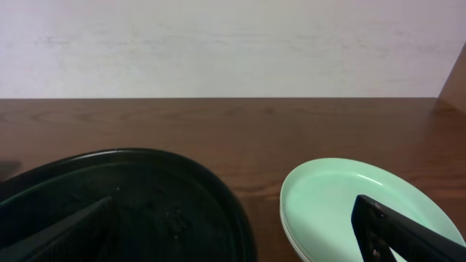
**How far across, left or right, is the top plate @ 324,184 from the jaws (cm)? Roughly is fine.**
Something like 12 centimetres right.

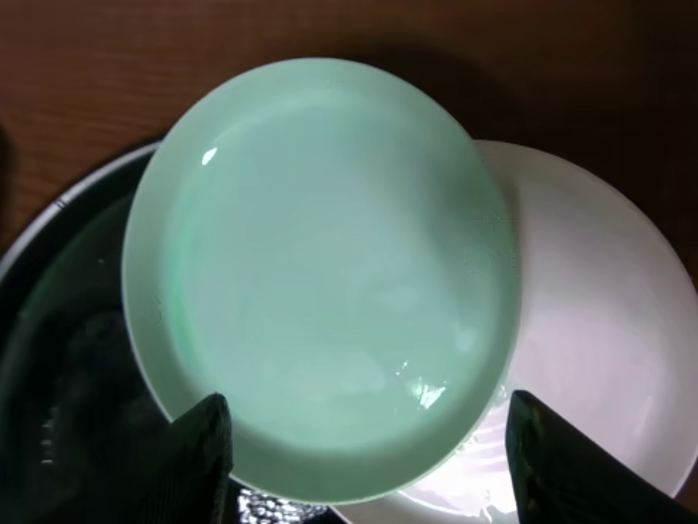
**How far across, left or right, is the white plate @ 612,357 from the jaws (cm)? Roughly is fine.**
Something like 10 centimetres right.

